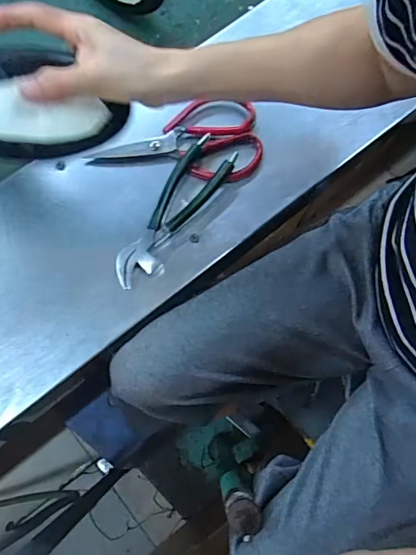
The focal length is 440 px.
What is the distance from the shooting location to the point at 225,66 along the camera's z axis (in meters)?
0.383

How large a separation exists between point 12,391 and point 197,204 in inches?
11.26

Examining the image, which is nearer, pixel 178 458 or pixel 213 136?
pixel 213 136

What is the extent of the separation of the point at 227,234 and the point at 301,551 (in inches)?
13.55

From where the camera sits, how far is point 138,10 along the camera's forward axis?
584mm

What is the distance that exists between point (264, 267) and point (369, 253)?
119 millimetres

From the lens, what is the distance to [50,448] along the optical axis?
3.816 ft

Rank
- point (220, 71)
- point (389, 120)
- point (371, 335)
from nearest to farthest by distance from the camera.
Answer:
1. point (220, 71)
2. point (371, 335)
3. point (389, 120)

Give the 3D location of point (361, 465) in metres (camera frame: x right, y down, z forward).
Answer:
(0.168, 0.206, 0.474)

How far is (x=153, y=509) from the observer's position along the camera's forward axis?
3.758 ft

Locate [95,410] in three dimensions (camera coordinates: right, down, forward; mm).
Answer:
(-242, 287, 944)

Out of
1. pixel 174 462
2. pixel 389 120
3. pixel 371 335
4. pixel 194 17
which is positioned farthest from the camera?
pixel 174 462

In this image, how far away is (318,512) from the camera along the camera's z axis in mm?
455

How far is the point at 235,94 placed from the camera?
403 millimetres

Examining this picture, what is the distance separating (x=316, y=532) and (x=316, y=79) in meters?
0.437

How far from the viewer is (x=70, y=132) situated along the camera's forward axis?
0.389 m

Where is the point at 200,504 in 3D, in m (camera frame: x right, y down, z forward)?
(-0.020, 0.602, 1.145)

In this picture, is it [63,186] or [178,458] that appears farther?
[178,458]

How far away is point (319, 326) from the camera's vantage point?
500 millimetres

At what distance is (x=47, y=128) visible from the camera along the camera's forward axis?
0.381 meters

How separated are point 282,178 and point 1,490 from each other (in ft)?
3.562

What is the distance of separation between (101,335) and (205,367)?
0.121m

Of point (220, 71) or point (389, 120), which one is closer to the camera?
point (220, 71)
